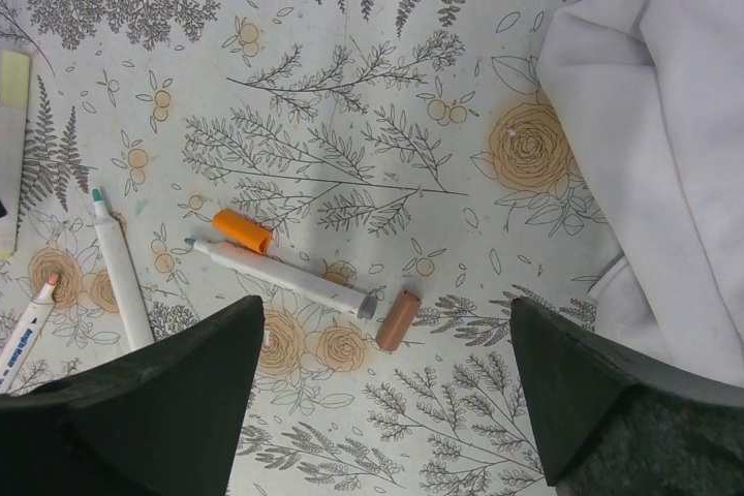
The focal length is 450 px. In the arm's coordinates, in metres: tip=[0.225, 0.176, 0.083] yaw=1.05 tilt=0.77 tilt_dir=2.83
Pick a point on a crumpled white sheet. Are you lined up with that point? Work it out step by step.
Crumpled white sheet: pixel (712, 155)
Going straight down, the gripper lands at: (420, 265)
Offset right in the image ≈ 0.119 m
Offset up in the image ≈ 0.051 m
Image right, in the arm's axes = (cos(yaw), sin(yaw)) = (cos(1.05), sin(1.05)) = (0.498, 0.867)
Image up, in the arm's axes = (-sin(yaw), cos(yaw)) = (-0.867, 0.498)
Move = offset right * image right + offset up * image up = 0.119 * (0.498, 0.867) + 0.051 * (-0.867, 0.498) = (0.015, 0.129) m
New position = tip + move = (0.225, 0.176) + (0.015, 0.129) = (0.240, 0.305) m
Length of the move = sqrt(0.015^2 + 0.129^2) = 0.130 m
Lined up (within 0.02 m)? 0.130 >= 0.02, so no
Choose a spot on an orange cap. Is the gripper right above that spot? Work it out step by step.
Orange cap: pixel (240, 230)
Going straight down, the gripper lands at: (420, 265)
Offset right in the image ≈ -0.094 m
Offset up in the image ≈ 0.017 m
Image right, in the arm's axes = (cos(yaw), sin(yaw)) = (cos(1.05), sin(1.05)) = (0.498, 0.867)
Image up, in the arm's axes = (-sin(yaw), cos(yaw)) = (-0.867, 0.498)
Move = offset right * image right + offset up * image up = -0.094 * (0.498, 0.867) + 0.017 * (-0.867, 0.498) = (-0.062, -0.073) m
New position = tip + move = (0.225, 0.176) + (-0.062, -0.073) = (0.163, 0.103) m
Length of the move = sqrt((-0.062)^2 + (-0.073)^2) = 0.096 m
Lined up (within 0.02 m)? 0.096 >= 0.02, so no
